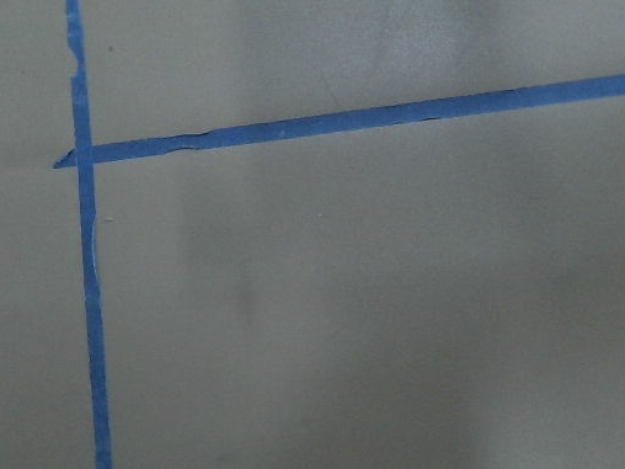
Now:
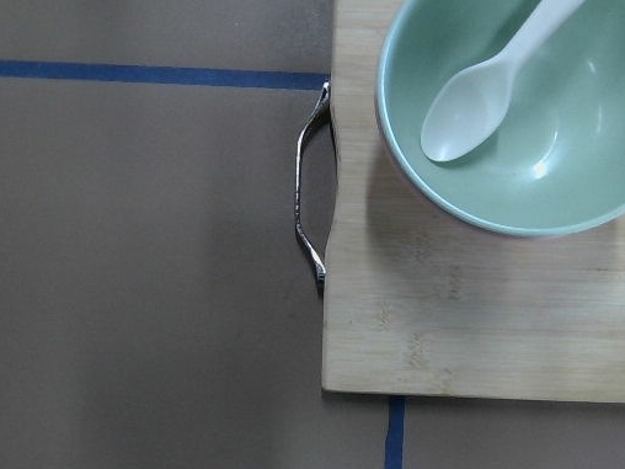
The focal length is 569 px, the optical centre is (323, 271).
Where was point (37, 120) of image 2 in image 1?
[418, 170]
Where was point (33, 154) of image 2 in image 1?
[420, 211]
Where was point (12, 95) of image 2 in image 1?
[384, 146]
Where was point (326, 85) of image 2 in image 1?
out of view
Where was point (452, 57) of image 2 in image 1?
out of view
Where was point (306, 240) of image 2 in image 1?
out of view
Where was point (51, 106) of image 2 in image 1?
[431, 152]
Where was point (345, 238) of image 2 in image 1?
out of view
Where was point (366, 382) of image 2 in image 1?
out of view
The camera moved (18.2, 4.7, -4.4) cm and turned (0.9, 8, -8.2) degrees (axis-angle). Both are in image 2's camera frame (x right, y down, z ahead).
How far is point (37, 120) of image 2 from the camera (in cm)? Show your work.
Match in image 1: (418, 170)
Lens distortion: small
With the camera's turn undone = (418, 170) rotated by (-0.9, -8, 8.2) degrees = (350, 189)
Parallax in x = 350 - 37 = 313 px
Pixels from centre = 350 - 323 = 27 px
Depth = (focal length * move right - pixels from centre * move ahead) / parallax = (569 * 18.2 - 27 * (-4.4)) / 313 = (10355.8 - (-118.8)) / 313 = 10474.6 / 313 = 33.5 cm
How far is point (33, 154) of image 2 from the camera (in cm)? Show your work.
Match in image 1: (420, 211)
Lens distortion: small
With the camera's turn undone = (420, 211) rotated by (-0.9, -8, 8.2) degrees = (347, 229)
Parallax in x = 347 - 33 = 314 px
Pixels from centre = 347 - 323 = 24 px
Depth = (focal length * move right - pixels from centre * move ahead) / parallax = (569 * 18.2 - 24 * (-4.4)) / 314 = (10355.8 - (-105.6)) / 314 = 10461.4 / 314 = 33.3 cm
